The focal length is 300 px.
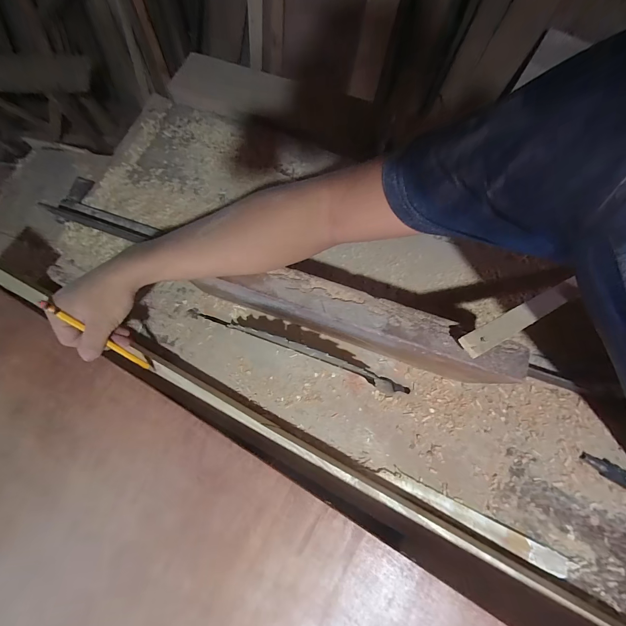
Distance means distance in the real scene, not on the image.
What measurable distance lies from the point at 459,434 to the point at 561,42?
1226 millimetres

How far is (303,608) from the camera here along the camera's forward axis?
12.73 inches

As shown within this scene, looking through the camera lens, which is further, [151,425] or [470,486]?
[470,486]

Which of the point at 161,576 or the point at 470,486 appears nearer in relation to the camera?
the point at 161,576

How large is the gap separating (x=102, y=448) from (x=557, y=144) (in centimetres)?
53.1

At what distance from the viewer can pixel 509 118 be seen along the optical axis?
195 mm

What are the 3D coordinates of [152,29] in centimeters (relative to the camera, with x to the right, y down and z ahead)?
(-71.3, -125.7, 133.7)

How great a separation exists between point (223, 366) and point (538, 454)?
50.2 centimetres

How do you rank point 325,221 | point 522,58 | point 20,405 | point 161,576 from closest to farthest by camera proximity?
point 325,221
point 161,576
point 20,405
point 522,58

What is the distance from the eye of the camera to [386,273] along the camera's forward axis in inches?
20.82

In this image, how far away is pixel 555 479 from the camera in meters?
0.443

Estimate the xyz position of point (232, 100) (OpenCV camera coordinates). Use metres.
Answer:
(-0.210, -0.556, 0.788)

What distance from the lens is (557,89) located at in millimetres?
181

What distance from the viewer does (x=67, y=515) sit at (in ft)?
1.208

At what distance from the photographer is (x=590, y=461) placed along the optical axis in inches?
17.44

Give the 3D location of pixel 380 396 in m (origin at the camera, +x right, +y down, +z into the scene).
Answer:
(0.106, 0.131, 0.475)

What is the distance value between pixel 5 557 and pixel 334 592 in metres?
0.395

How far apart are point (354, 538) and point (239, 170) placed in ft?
2.040

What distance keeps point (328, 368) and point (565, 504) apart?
0.389 m

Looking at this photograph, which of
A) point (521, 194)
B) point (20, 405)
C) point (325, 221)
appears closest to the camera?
point (521, 194)

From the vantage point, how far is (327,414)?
47.0cm

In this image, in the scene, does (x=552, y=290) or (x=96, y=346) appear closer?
(x=96, y=346)

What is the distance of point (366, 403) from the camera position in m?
0.473
